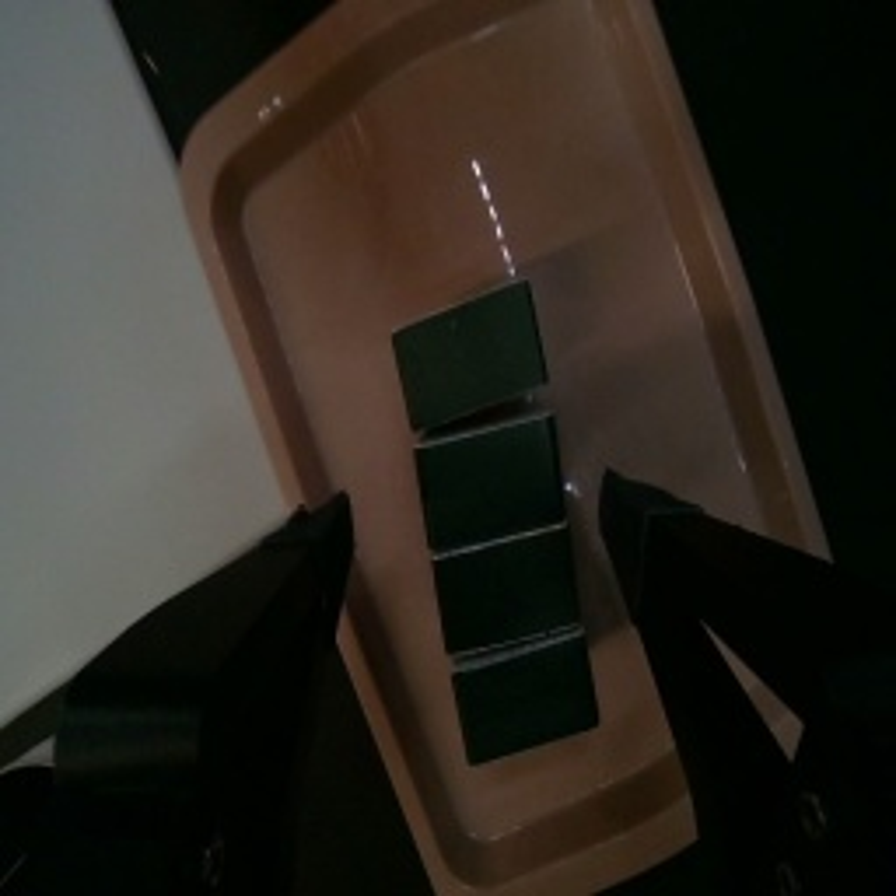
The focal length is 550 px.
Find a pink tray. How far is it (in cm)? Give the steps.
Location: (316, 211)
Opposite edges: (308, 502), (761, 344)
Size in the image = √((761 - 308)² + (502 - 344)²) = 480 px
Real size ≈ 14.7 cm
Distance from the camera = focal length · real size / size in the image = 550 · 14.7 / 480 = 16.8 cm
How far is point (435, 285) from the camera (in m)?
0.178
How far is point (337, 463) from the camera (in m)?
0.181
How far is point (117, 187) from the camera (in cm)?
17.5
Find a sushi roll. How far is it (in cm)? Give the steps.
Location: (488, 526)
Opposite edges: (423, 497), (559, 466)
Size in the image = √((559 - 423)² + (497 - 466)²) = 139 px
Real size ≈ 3.7 cm
Distance from the camera = focal length · real size / size in the image = 550 · 3.7 / 139 = 14.6 cm
